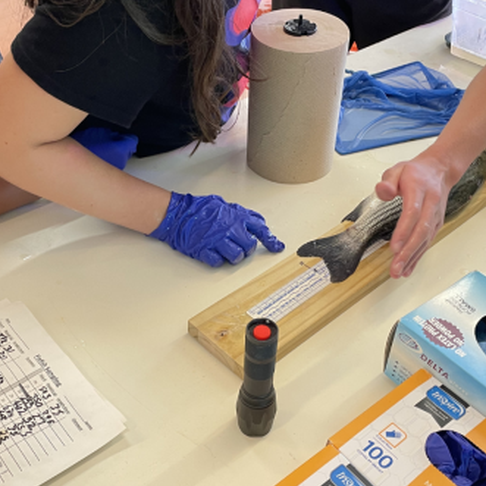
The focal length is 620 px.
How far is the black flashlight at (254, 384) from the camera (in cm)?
55.9
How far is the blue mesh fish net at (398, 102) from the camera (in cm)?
108.3
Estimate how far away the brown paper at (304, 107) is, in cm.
86.6
